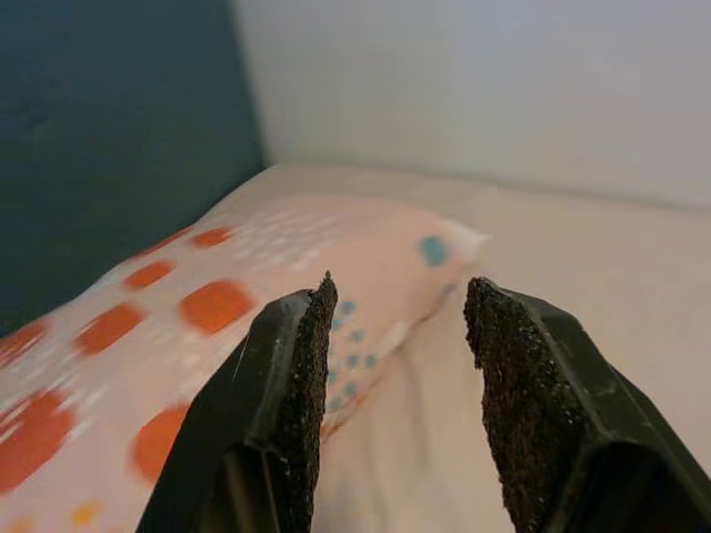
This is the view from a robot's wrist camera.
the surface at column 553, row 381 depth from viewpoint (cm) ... 6.7
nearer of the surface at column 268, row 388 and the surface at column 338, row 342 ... surface at column 268, row 388
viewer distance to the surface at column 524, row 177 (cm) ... 83.0
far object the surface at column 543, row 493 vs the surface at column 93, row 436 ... surface at column 93, row 436
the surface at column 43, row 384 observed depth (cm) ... 34.7
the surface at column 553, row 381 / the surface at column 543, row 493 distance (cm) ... 1.7
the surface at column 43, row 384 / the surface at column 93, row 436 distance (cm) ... 7.2
